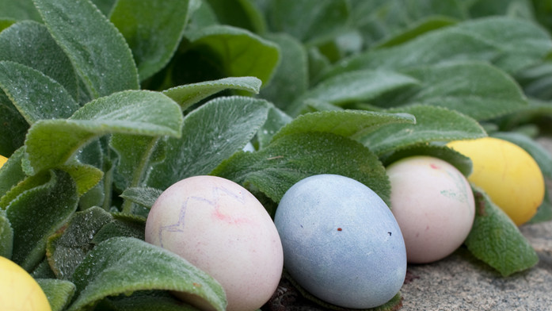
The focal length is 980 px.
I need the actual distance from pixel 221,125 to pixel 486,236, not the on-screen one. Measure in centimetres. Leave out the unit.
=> 13
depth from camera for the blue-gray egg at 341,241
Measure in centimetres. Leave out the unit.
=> 36
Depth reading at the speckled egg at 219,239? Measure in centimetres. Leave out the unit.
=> 34
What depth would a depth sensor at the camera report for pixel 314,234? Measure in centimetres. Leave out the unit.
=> 36
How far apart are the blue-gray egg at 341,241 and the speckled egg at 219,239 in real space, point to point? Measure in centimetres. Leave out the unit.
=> 5
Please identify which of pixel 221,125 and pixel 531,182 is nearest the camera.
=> pixel 221,125
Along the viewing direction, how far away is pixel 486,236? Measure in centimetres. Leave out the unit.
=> 43
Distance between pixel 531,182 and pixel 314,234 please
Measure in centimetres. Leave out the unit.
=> 15
